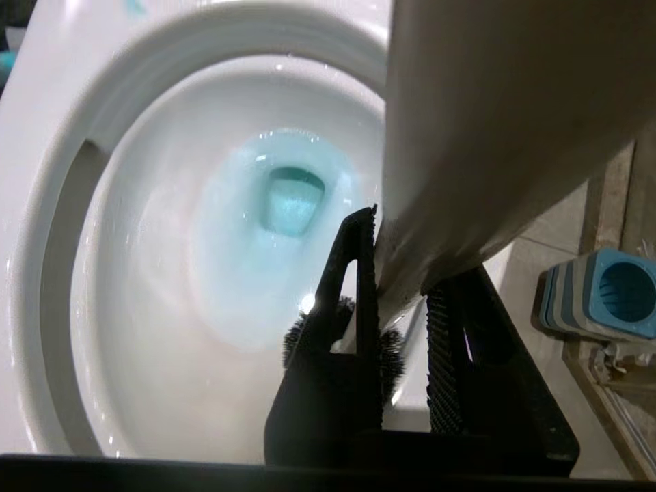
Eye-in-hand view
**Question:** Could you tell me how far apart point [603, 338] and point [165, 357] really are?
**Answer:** 58.3 cm.

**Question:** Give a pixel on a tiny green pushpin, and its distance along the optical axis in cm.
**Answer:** Not in the image.

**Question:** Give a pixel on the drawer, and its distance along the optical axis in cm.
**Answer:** Not in view.

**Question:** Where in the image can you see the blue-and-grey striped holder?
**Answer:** [607, 294]

